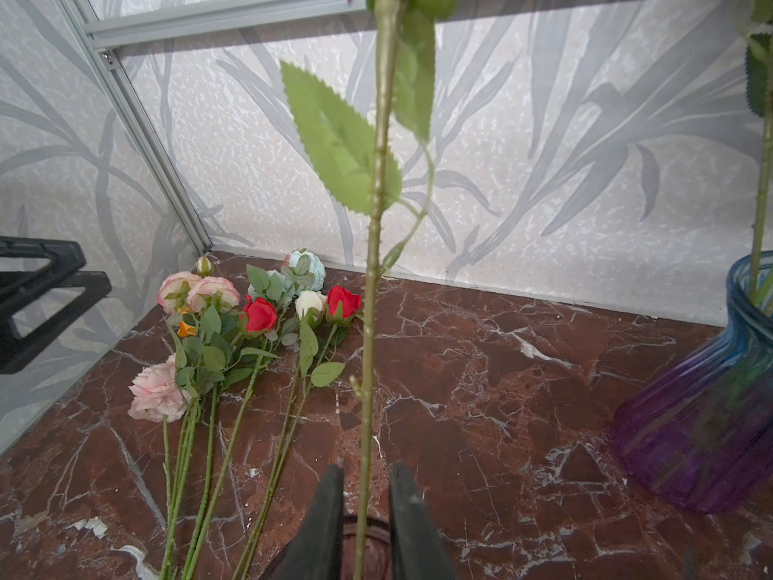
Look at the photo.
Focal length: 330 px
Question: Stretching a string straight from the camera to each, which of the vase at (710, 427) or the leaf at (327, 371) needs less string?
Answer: the vase

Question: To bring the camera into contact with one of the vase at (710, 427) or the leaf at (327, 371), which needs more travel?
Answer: the leaf

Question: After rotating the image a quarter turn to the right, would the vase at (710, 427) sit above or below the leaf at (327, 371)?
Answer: below

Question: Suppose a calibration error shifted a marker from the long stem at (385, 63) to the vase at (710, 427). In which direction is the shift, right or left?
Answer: right

